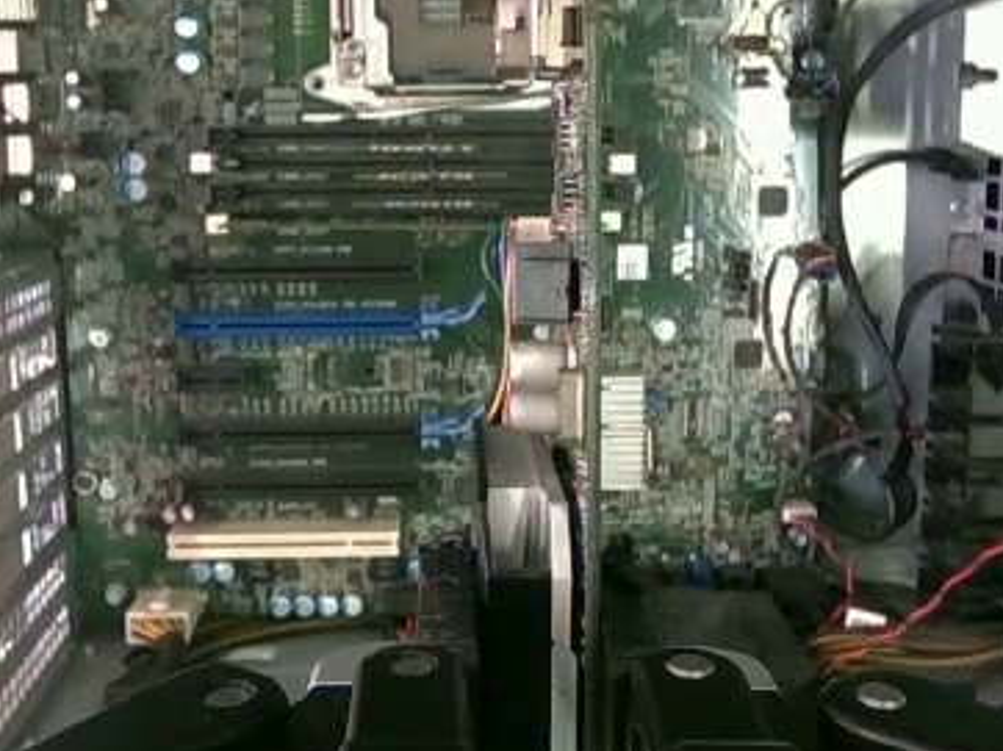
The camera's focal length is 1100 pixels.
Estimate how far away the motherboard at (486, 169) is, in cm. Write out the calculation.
Actual size ≈ 29.1 cm
Edges: (6, 189), (809, 157)
Size in the image = √((809 − 6)² + (189 − 157)²) = 804 px
Depth = focal length × actual size ÷ size in the image = 1100 × 29.1 ÷ 804 = 39.8 cm
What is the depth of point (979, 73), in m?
0.322
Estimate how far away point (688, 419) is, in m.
0.416
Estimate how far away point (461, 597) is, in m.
0.135
